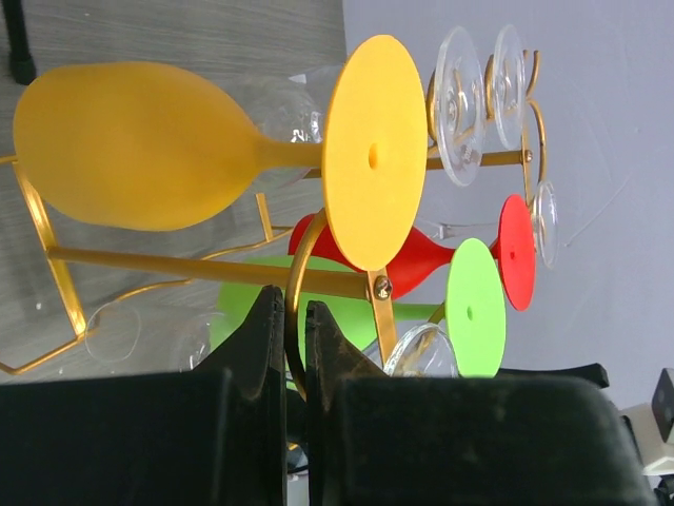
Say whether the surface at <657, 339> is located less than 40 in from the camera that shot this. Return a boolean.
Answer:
True
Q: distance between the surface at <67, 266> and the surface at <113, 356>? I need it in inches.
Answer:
About 3.9 in
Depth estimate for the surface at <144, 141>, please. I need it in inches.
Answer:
About 6.9 in
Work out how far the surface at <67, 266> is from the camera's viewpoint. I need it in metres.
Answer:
About 0.387 m
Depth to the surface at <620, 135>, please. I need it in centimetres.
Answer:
About 60.5 cm
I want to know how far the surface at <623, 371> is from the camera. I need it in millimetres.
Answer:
About 670 mm
